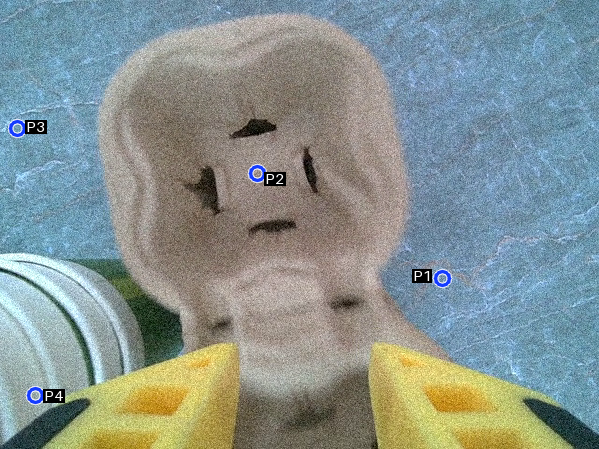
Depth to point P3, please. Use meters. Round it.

about 0.25 m

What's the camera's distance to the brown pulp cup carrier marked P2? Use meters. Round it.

about 0.18 m

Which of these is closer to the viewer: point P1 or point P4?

point P4

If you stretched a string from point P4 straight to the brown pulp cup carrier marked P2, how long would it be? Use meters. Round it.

about 0.12 m

